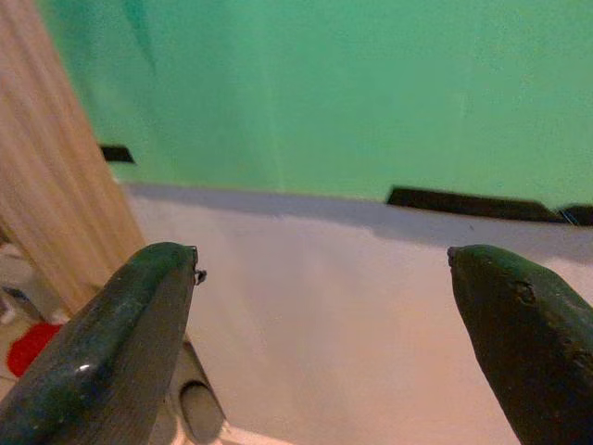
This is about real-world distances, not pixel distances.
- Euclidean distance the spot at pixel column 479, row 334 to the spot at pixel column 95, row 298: 83 millimeters
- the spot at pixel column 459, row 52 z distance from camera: 196 millimeters
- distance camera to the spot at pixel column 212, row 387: 600 millimeters
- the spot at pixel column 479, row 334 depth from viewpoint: 87 millimeters
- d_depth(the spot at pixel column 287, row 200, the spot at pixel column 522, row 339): 233 millimeters
